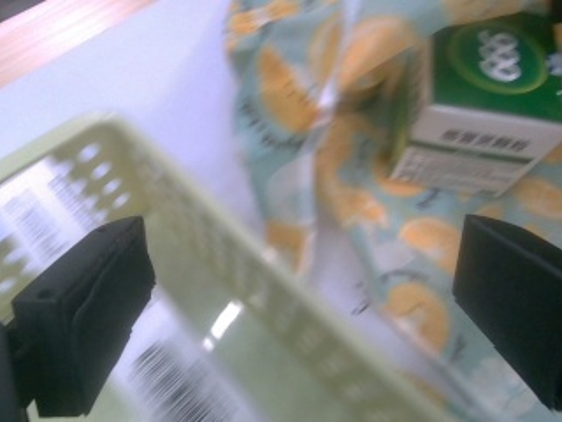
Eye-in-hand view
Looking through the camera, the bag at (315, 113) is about 17.2 cm away.
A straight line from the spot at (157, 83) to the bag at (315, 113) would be 17.8 cm long.
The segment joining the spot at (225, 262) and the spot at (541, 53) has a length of 21.4 cm.
